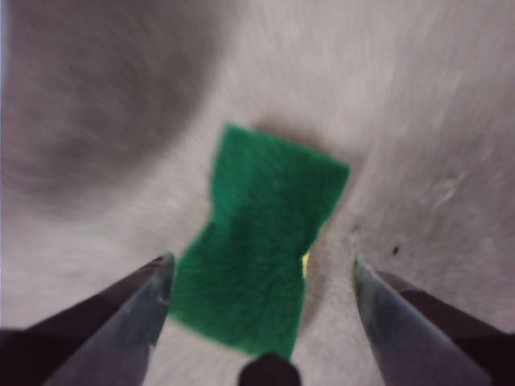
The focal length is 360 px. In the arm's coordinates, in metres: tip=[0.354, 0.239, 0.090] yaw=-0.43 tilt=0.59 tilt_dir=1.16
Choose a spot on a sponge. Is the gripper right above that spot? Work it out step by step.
Sponge: at (238, 289)
Where the gripper would land: (263, 264)
Error right in the image ≈ -0.012 m
Error up in the image ≈ -0.012 m
Image right, in the arm's axes = (cos(yaw), sin(yaw)) = (cos(-0.43), sin(-0.43)) = (0.909, -0.417)
Image up, in the arm's axes = (-sin(yaw), cos(yaw)) = (0.417, 0.909)
Move = error right × image right + error up × image up = -0.012 × (0.909, -0.417) + (-0.012) × (0.417, 0.909) = (-0.016, -0.006) m
New position = tip + move = (0.354, 0.239) + (-0.016, -0.006) = (0.338, 0.233) m
Distance to move = √((-0.016)² + (-0.006)²) = 0.017 m
Lined up (within 0.02 m)? 0.017 < 0.02, so yes
